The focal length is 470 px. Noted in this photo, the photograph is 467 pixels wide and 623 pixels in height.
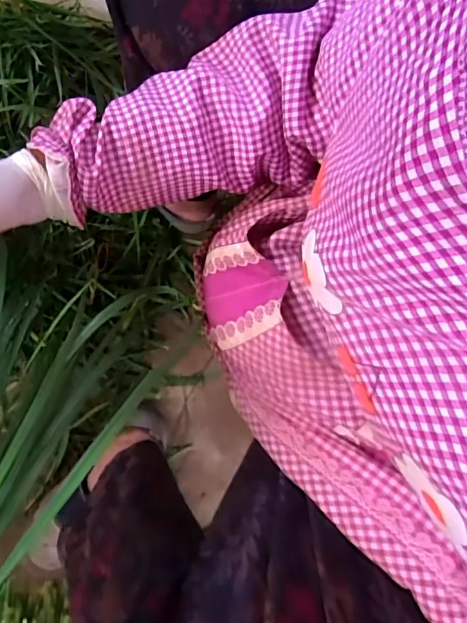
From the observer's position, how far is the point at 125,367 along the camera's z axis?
687mm

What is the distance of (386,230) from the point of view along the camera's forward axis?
0.196 meters

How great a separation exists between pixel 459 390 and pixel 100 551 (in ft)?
1.383

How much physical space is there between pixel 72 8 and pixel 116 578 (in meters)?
0.617

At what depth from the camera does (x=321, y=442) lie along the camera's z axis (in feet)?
1.279

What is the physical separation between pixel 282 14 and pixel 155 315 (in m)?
0.453

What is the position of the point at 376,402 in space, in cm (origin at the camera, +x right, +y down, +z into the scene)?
(6.1, 3.4, 27.1)

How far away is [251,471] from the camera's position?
0.437 meters

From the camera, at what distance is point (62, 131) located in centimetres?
29.6

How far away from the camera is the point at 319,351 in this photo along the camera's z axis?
0.359 m

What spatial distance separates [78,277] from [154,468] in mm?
245

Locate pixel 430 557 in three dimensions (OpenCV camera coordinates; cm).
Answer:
(10.3, 12.8, 37.0)

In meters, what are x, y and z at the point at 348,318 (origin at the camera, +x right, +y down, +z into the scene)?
(0.051, -0.004, 0.267)

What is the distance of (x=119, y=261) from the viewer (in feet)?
2.239

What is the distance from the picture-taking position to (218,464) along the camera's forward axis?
730mm

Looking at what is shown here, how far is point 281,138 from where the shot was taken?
34.2 cm

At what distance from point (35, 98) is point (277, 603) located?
53.0 centimetres

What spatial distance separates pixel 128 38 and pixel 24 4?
0.249m
